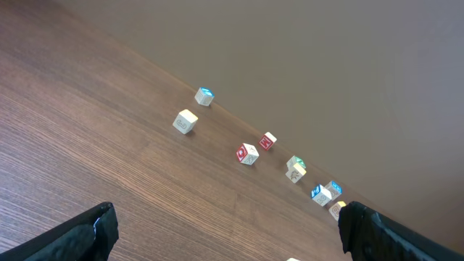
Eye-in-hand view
1. What's the left-right separation from the fingertips to the cube near [185, 119]?
(a) left by 85 millimetres (b) right by 85 millimetres
(a) left by 85 millimetres
